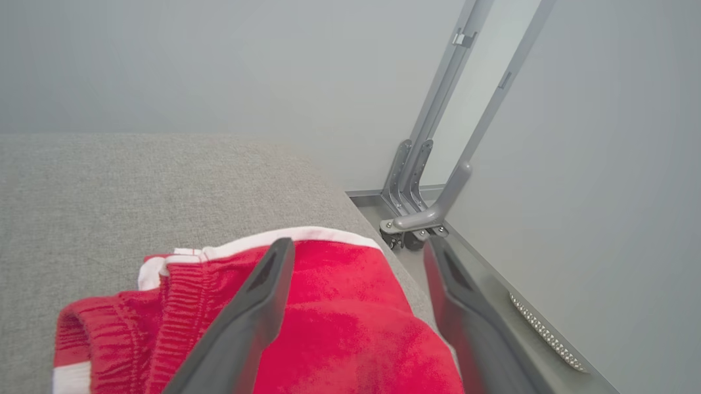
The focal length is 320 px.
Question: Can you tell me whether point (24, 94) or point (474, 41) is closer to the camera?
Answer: point (24, 94)

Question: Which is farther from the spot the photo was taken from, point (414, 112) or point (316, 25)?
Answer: point (414, 112)

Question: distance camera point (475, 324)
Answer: 69 millimeters

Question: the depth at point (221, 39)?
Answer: 530 millimeters

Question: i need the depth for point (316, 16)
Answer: 565 millimeters

